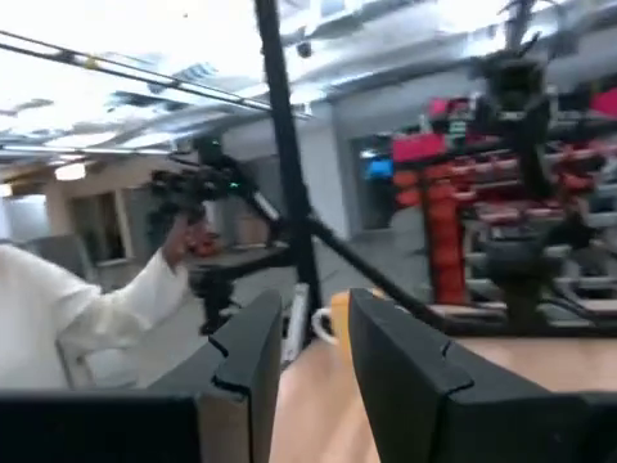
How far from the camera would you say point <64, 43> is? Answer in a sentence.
The estimated depth of point <64, 43> from the camera is 336 centimeters.
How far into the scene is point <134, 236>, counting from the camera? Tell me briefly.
Looking through the camera, point <134, 236> is about 495 centimeters away.
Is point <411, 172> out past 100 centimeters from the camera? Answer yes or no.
Yes
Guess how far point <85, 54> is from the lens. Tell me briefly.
The camera depth at point <85, 54> is 358 centimeters.
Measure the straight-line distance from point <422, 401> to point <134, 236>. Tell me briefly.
From point <422, 401> to point <134, 236> it is 534 centimeters.
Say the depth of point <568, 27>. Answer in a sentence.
The estimated depth of point <568, 27> from the camera is 428 centimeters.
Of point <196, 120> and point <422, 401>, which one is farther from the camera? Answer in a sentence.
Of the two, point <422, 401> and point <196, 120>, the farther is point <196, 120>.
